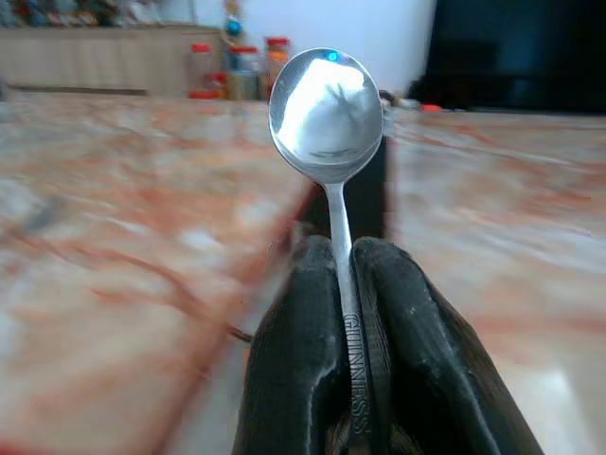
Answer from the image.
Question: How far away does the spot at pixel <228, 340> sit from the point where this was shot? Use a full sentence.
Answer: Measured from the camera, the spot at pixel <228, 340> is 243 mm away.

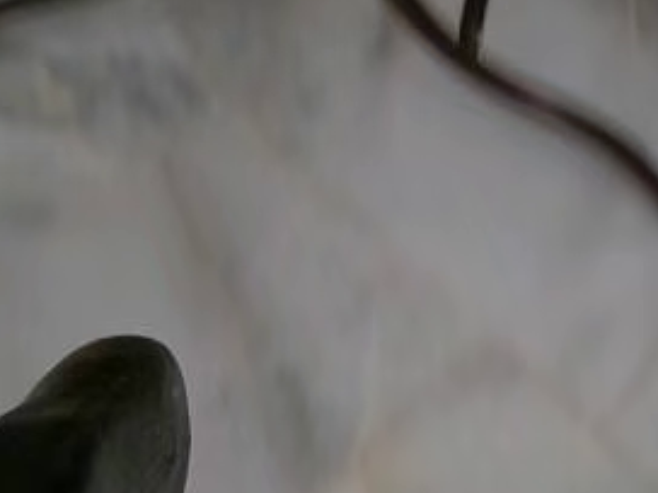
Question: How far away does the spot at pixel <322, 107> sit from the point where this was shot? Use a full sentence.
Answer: Measured from the camera, the spot at pixel <322, 107> is 855 mm away.

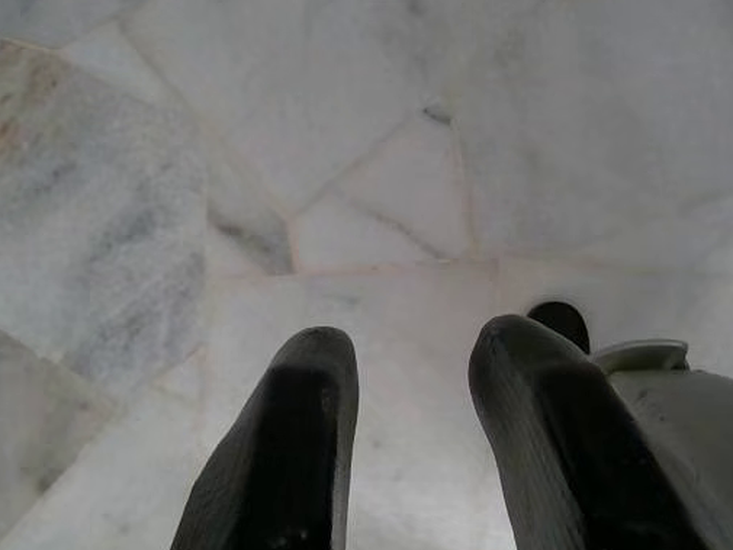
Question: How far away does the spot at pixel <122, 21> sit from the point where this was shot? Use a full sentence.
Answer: Measured from the camera, the spot at pixel <122, 21> is 725 mm away.

